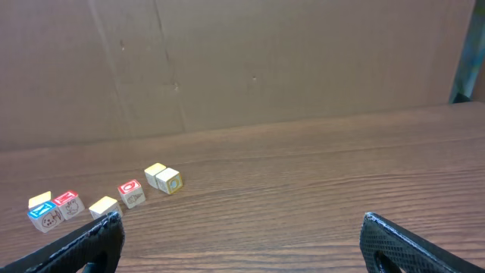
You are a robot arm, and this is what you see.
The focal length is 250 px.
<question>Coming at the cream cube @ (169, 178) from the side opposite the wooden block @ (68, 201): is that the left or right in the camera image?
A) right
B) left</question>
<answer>A</answer>
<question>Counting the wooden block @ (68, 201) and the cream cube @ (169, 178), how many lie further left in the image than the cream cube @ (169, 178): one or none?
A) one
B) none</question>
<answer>A</answer>
